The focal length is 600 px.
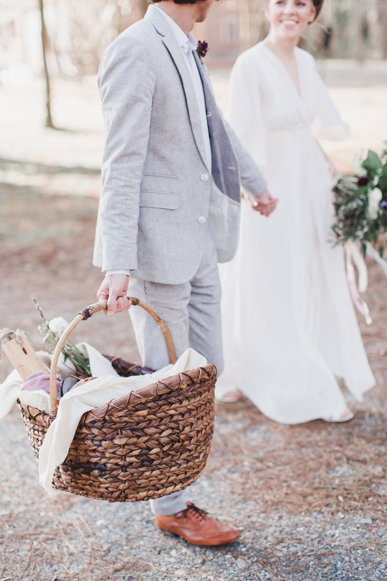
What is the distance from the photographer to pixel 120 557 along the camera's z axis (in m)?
2.41

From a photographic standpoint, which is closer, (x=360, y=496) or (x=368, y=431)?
(x=360, y=496)

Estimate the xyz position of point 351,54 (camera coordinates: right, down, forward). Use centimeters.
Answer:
(948, -1419, 3620)

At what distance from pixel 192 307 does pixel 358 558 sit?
116 cm

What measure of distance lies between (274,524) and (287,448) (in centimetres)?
63

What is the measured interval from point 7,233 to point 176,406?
629cm

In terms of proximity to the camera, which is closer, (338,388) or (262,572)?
(262,572)

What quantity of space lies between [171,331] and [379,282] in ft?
12.6

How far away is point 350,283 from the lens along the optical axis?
356 centimetres

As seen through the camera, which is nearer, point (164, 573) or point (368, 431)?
point (164, 573)

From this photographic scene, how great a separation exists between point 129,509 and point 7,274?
14.0 ft

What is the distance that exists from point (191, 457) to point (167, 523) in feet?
2.14

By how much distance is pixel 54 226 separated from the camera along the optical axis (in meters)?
7.80

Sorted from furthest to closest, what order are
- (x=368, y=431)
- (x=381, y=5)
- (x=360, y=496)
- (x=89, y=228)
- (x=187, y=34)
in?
1. (x=381, y=5)
2. (x=89, y=228)
3. (x=368, y=431)
4. (x=360, y=496)
5. (x=187, y=34)

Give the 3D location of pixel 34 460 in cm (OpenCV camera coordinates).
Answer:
(-84, 89, 318)

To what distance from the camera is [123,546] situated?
2490mm

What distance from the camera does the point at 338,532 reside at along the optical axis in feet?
8.18

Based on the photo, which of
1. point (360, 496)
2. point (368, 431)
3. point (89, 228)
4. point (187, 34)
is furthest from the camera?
point (89, 228)

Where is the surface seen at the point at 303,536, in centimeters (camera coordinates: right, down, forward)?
(45, 102, 249)

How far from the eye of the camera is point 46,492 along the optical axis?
2909 millimetres

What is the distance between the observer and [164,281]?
7.17 feet

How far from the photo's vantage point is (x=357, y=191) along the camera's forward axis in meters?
3.24

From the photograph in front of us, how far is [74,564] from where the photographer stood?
2387 millimetres
